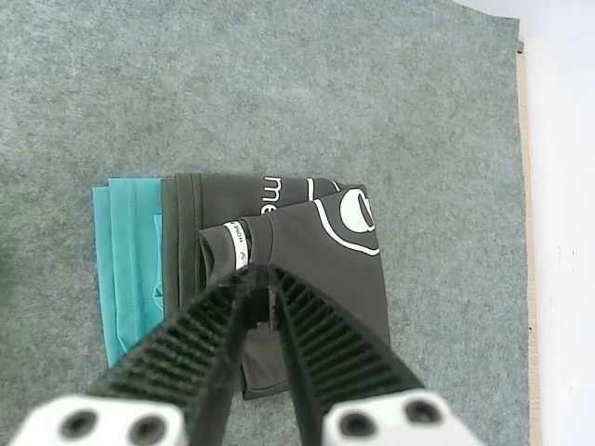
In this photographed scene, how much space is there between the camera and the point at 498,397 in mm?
400

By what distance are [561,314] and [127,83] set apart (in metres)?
0.45

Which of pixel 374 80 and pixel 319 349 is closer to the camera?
pixel 319 349

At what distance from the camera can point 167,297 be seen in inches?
11.05

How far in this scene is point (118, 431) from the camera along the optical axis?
70 millimetres

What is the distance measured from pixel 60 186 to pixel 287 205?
16.0 centimetres

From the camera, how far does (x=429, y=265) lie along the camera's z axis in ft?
1.29

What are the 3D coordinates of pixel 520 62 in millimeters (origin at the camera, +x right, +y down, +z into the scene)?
(257, -174, 474)

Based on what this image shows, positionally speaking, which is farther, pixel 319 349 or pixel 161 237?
pixel 161 237

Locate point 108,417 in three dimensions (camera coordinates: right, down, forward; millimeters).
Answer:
(-31, 34, 73)

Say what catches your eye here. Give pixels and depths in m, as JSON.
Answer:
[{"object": "dark shirt", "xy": [316, 269], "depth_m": 0.320}, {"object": "teal shirt", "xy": [125, 252], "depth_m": 0.291}]

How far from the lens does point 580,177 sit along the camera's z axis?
0.42 metres

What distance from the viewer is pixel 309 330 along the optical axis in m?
0.10

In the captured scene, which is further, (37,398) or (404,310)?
(404,310)

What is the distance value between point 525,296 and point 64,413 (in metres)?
0.45

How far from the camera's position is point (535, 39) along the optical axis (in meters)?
0.47

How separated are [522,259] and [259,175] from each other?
11.35 inches

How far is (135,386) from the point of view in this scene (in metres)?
0.08
